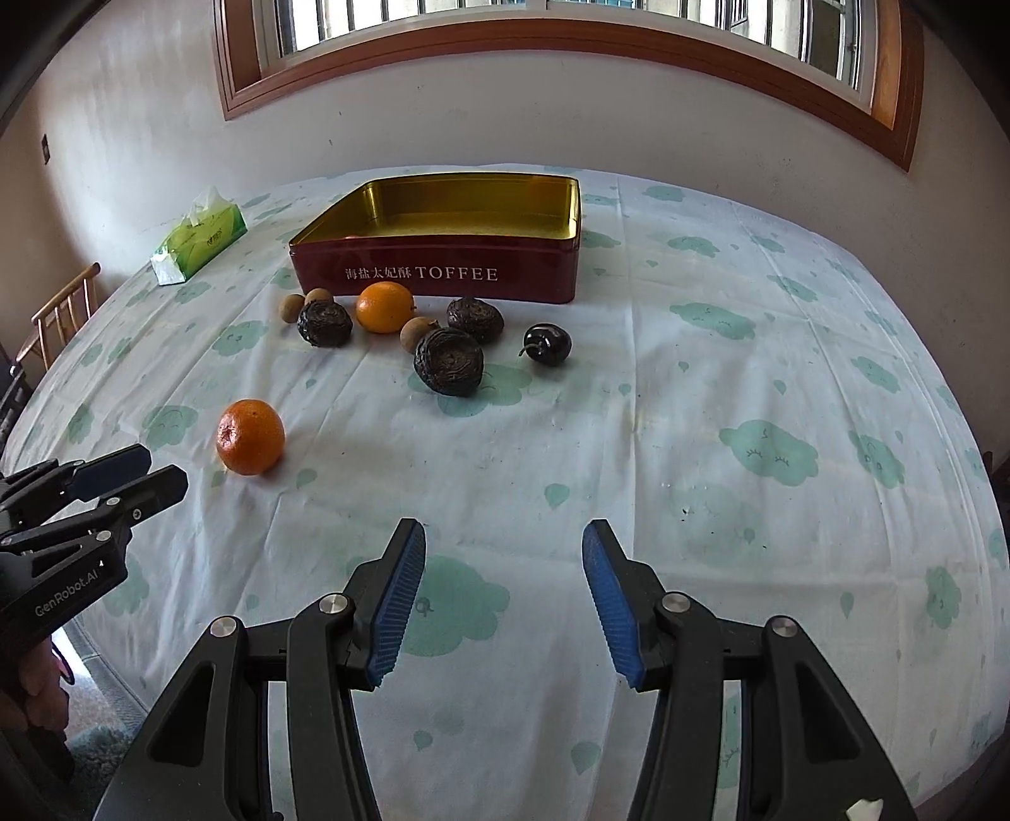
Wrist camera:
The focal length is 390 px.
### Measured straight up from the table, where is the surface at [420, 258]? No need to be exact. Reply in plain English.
Relative to the table, the height of the surface at [420, 258] is 3 centimeters.

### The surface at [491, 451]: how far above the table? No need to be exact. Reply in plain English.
Relative to the table, the height of the surface at [491, 451] is 0 centimeters.

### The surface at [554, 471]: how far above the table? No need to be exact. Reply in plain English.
Measured up from the table, the surface at [554, 471] is at 0 centimeters.

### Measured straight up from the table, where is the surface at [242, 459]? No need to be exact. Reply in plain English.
The surface at [242, 459] is 2 centimeters above the table.

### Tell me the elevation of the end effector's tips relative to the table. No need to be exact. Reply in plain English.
To bring its tips level with the table, the hand must descend 3 centimeters.

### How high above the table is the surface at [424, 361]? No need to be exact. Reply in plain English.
Measured up from the table, the surface at [424, 361] is at 2 centimeters.

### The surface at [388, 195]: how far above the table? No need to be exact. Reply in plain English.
Relative to the table, the height of the surface at [388, 195] is 3 centimeters.

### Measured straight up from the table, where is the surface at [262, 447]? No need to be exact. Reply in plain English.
The surface at [262, 447] is 2 centimeters above the table.

